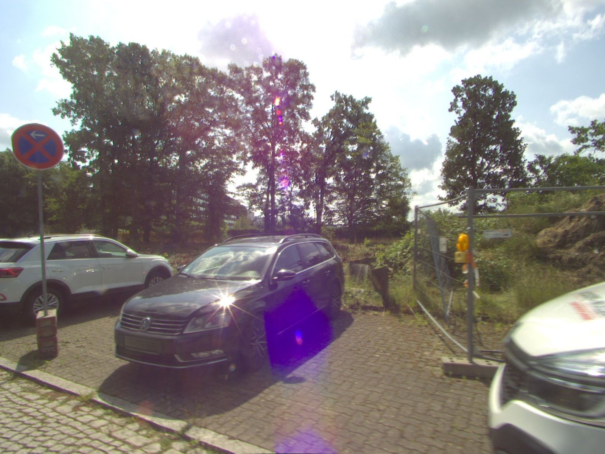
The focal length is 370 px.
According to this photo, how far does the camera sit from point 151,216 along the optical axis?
161ft

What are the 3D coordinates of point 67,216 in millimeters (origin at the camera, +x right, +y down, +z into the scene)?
(-33880, -1475, 52314)

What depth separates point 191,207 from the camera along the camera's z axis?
5587cm

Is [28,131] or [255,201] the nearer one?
[28,131]

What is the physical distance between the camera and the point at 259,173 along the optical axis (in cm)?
5566

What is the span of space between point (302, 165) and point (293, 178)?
5.54m

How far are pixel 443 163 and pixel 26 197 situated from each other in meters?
72.4

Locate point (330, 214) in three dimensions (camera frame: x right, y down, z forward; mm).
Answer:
(3635, -1535, 48555)

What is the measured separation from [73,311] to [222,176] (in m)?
45.8

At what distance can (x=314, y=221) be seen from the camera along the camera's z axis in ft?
170

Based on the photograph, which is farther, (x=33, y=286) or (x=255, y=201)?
(x=255, y=201)

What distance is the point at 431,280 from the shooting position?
895cm

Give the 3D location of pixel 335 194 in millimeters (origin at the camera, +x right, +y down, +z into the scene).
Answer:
(4425, -4248, 50844)

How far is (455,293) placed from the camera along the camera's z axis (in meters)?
8.24

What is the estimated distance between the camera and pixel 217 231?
51.5 m

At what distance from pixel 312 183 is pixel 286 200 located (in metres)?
6.85

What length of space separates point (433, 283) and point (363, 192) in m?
45.0

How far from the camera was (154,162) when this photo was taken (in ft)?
169

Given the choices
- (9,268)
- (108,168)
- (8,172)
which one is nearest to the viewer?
(9,268)

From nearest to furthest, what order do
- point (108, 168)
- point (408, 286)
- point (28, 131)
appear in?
point (28, 131) < point (408, 286) < point (108, 168)

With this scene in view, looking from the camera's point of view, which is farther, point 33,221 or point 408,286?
point 33,221

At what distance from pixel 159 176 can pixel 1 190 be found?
37.1 metres

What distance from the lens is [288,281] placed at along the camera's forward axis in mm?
4855
